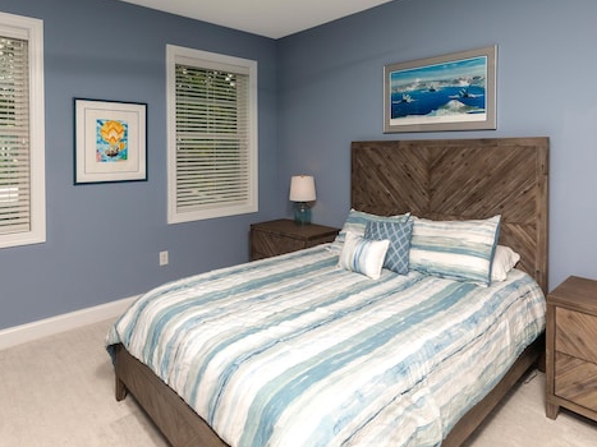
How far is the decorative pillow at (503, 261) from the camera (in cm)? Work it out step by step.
Opposite edges: (500, 245), (500, 281)
Physical size ≈ 23.6 cm
Size in the image = 281 − 245 = 36 px
Focal length ≈ 410 px
Depth = focal length × physical size / size in the image = 410 × 23.6 / 36 = 268.8 cm
